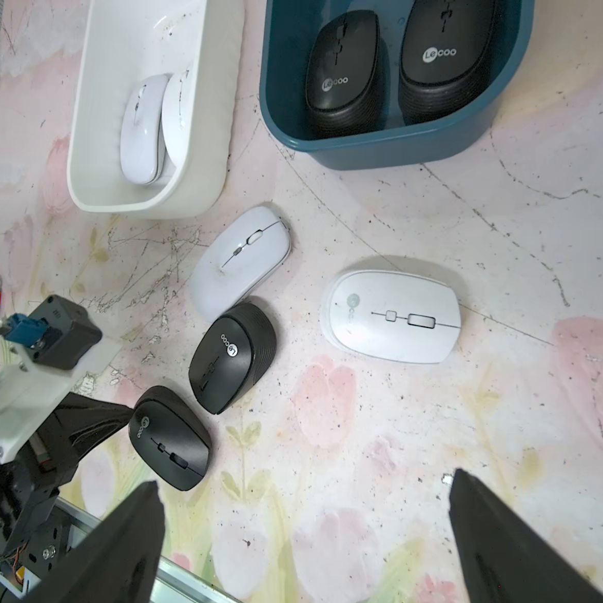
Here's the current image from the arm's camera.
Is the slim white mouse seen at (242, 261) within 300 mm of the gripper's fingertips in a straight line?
Yes.

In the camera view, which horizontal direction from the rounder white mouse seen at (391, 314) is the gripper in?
Left.

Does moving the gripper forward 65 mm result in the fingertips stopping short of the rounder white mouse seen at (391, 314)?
Yes.

